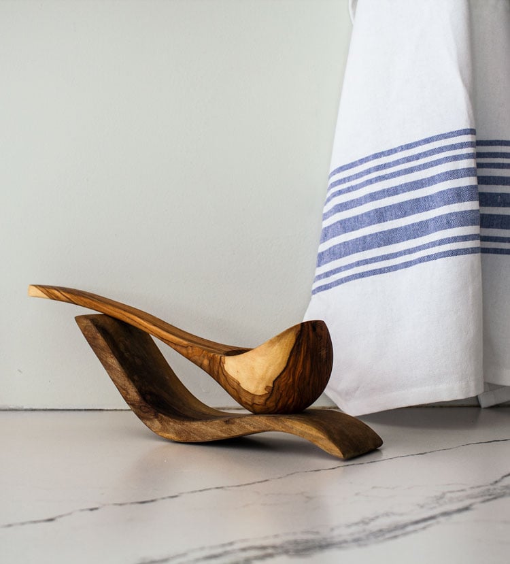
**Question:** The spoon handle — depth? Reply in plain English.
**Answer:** The camera is separated from the spoon handle by 27.8 in.

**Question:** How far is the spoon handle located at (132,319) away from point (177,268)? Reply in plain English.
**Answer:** The distance from the spoon handle located at (132,319) to point (177,268) is 4.7 in.

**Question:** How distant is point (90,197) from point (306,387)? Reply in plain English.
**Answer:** The actual distance between point (306,387) and point (90,197) is close to 11.5 in.

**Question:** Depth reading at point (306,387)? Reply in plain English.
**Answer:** Seen from the camera, point (306,387) lies at a depth of 25.5 in.

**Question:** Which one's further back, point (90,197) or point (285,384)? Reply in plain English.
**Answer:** Comparing point (285,384) and point (90,197), the more distant object is point (90,197).

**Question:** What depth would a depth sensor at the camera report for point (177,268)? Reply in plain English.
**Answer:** The z-distance from the camera to point (177,268) is 32.1 in.

